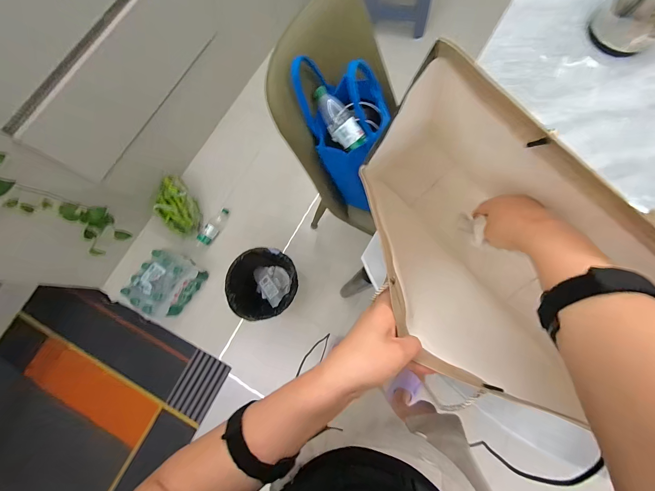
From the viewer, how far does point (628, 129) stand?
59.1 cm

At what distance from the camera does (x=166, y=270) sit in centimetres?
109.3

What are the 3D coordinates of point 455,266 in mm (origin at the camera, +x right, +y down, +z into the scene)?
(226, 37, 506)

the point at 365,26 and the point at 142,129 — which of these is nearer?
the point at 365,26

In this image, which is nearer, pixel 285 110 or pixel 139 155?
pixel 285 110

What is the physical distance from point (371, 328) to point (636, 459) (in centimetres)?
18.4

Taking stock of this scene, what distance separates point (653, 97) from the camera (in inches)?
24.40

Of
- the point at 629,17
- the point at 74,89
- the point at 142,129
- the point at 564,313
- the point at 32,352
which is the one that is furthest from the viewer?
the point at 32,352

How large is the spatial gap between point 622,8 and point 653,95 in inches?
7.62

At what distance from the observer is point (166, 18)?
1.015 m

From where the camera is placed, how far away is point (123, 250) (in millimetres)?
1233

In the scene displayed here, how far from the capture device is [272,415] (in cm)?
27.2

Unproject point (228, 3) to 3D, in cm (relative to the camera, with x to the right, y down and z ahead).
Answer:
(-42.8, -104.8, 124.6)

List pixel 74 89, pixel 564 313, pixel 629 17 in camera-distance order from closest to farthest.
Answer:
pixel 564 313 → pixel 629 17 → pixel 74 89

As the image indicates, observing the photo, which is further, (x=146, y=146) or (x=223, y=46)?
(x=223, y=46)

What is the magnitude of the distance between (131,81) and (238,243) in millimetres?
868

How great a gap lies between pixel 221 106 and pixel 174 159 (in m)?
0.371

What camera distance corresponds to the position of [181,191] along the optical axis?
4.081 feet

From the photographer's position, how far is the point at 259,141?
5.113ft

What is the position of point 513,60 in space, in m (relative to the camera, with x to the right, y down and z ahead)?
(0.438, -0.436, 0.679)

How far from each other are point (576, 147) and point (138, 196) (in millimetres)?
1483

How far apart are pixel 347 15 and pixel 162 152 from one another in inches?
36.41

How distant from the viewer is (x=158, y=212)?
1225 mm
